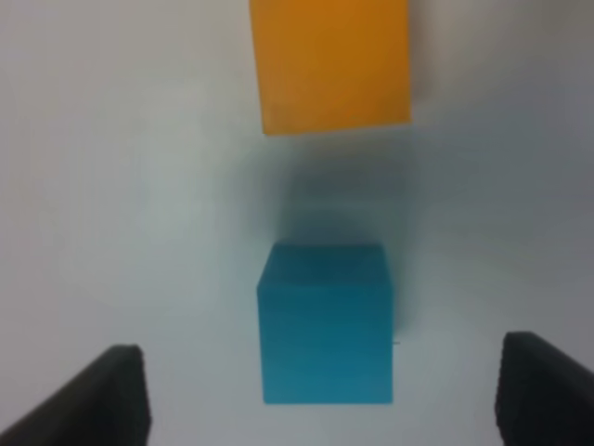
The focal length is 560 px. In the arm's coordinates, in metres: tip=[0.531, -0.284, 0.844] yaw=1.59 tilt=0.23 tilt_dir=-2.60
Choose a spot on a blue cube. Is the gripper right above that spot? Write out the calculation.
Blue cube: pixel (325, 321)
Spot straight below the gripper: (320, 290)
Error right in the image: about 0.001 m
Error up in the image: about -0.010 m
Image right, in the arm's axes = (cos(yaw), sin(yaw)) = (cos(1.59), sin(1.59)) = (-0.019, 1.000)
Image up, in the arm's axes = (-sin(yaw), cos(yaw)) = (-1.000, -0.019)
Move = error right * image right + error up * image up = 0.001 * (-0.019, 1.000) + (-0.010) * (-1.000, -0.019) = (0.010, 0.001) m
New position = tip + move = (0.531, -0.284) + (0.010, 0.001) = (0.541, -0.283) m
Length of the move = sqrt(0.010^2 + 0.001^2) = 0.010 m
Lined up (within 0.02 m)? 0.010 < 0.02, so yes
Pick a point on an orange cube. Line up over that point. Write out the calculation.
Orange cube: pixel (329, 61)
Spot straight below the gripper: (320, 290)
Error right in the image: about 0.001 m
Error up in the image: about 0.065 m
Image right, in the arm's axes = (cos(yaw), sin(yaw)) = (cos(1.59), sin(1.59)) = (-0.019, 1.000)
Image up, in the arm's axes = (-sin(yaw), cos(yaw)) = (-1.000, -0.019)
Move = error right * image right + error up * image up = 0.001 * (-0.019, 1.000) + 0.065 * (-1.000, -0.019) = (-0.065, 0.000) m
New position = tip + move = (0.531, -0.284) + (-0.065, 0.000) = (0.466, -0.284) m
Length of the move = sqrt((-0.065)^2 + 0.000^2) = 0.065 m
Already lined up (within 0.02 m)? 0.065 >= 0.02, so no
